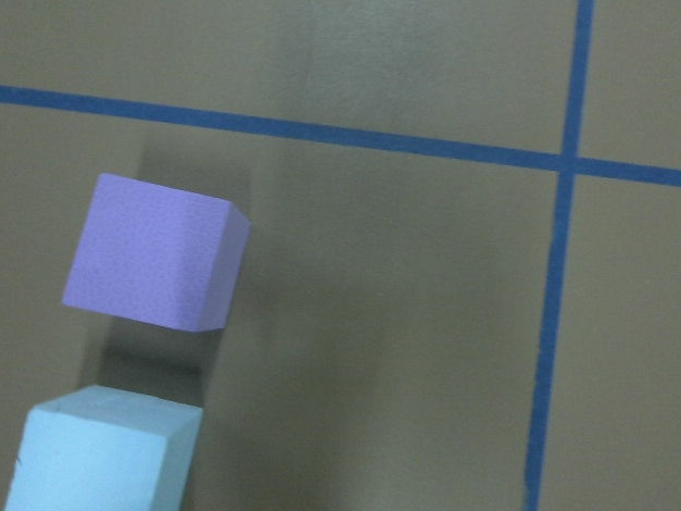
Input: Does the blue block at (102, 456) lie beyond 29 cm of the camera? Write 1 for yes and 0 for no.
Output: 0
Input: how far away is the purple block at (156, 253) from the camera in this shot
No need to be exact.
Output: I'd estimate 22 cm.
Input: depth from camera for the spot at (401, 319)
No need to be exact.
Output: Maybe 28 cm.
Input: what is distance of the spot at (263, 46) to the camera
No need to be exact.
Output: Somewhere near 29 cm.
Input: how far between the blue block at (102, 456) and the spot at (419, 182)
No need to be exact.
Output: About 21 cm.
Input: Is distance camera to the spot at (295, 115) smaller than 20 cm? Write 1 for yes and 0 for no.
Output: 0
